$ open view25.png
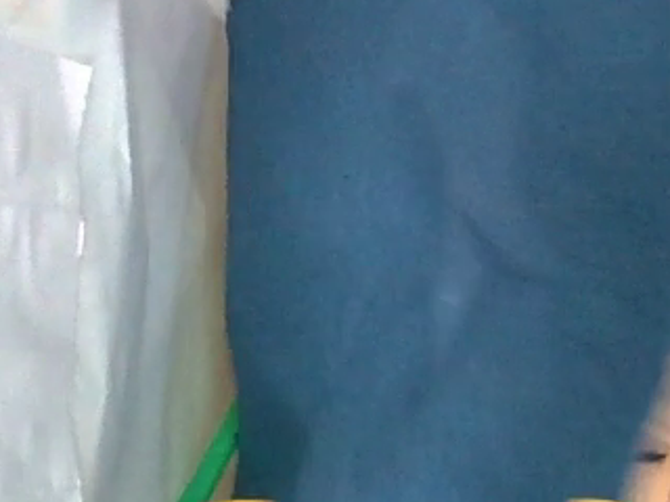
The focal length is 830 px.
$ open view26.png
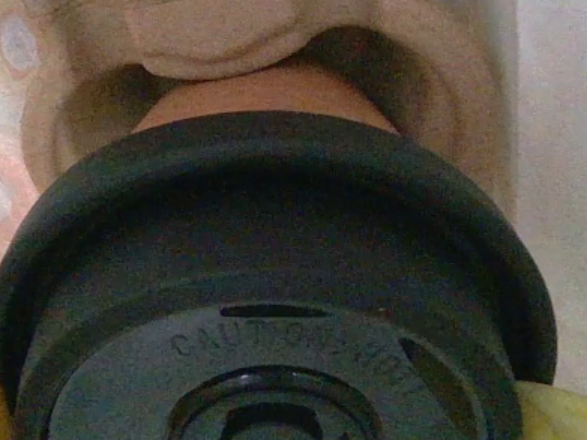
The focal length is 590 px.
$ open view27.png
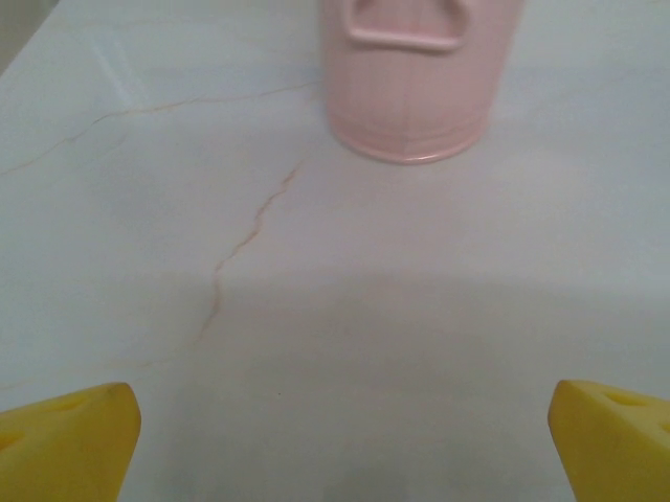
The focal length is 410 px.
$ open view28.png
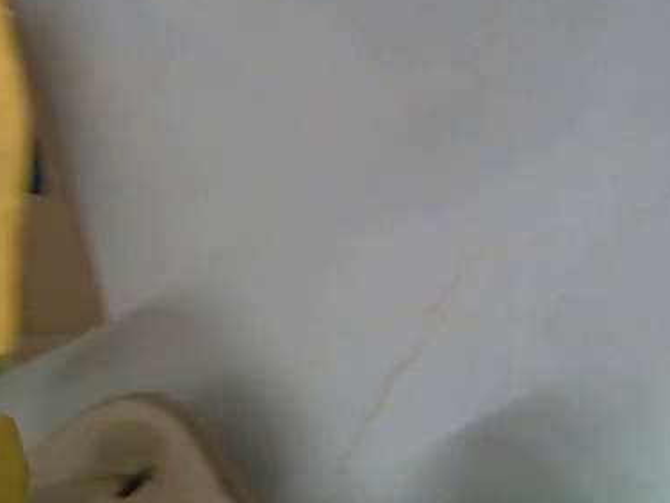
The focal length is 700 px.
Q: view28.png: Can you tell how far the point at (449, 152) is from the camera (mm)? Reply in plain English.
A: Maybe 309 millimeters.
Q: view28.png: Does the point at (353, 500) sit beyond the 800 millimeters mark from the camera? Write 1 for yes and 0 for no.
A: 0
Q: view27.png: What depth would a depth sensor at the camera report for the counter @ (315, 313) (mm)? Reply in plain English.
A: It's roughly 168 millimeters from the lens.
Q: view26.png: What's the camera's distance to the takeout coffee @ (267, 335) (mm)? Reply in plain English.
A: The camera is 71 millimeters from the takeout coffee @ (267, 335).
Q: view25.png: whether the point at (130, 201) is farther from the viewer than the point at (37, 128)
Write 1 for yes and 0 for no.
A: 1
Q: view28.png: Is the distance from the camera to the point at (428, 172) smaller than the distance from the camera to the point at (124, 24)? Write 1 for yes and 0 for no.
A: 1
